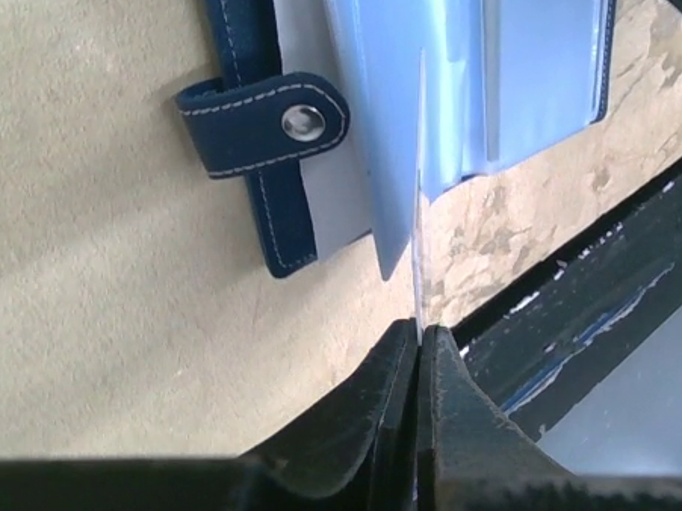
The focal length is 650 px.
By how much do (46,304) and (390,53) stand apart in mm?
107

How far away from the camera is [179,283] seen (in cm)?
19.3

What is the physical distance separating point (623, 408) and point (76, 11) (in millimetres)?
409

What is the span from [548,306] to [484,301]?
0.150 ft

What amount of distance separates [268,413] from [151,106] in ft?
0.393

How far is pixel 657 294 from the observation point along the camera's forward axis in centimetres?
37.4

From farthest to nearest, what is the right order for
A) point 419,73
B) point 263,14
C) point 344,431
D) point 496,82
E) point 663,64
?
point 663,64 → point 496,82 → point 419,73 → point 263,14 → point 344,431

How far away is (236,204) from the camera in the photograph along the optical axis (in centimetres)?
19.1

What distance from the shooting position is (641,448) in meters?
0.491

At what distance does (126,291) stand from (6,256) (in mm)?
30

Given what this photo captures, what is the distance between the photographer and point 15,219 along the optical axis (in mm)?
161

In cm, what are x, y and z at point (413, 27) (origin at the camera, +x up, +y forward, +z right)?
(6.2, 17.4, 2.0)

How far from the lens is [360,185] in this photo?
193 millimetres

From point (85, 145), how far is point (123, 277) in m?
0.038

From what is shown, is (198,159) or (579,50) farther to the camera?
(579,50)

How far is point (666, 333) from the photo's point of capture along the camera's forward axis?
411 mm

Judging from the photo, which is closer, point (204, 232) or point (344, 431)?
point (344, 431)

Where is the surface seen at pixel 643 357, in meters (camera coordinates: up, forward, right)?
(-0.068, 0.406, 0.200)

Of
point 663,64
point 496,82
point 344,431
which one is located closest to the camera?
point 344,431

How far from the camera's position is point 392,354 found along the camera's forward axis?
119 millimetres

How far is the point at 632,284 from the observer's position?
1.152ft

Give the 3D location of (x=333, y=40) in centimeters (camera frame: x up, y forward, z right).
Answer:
(5.5, 16.6, -0.2)

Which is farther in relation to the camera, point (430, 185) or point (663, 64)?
point (663, 64)
